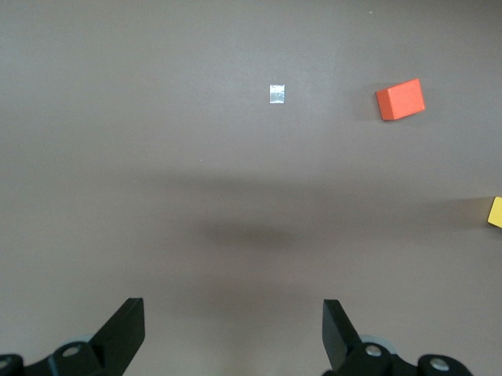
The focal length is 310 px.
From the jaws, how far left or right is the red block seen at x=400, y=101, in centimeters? Should be 23 cm to the right.
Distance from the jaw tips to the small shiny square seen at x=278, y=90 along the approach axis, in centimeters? Looks like 36 cm.
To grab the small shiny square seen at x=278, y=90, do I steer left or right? I'm going with right.
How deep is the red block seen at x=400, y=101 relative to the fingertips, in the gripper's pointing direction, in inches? Still 12 in.
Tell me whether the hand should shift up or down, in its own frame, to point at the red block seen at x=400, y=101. You'd move up.
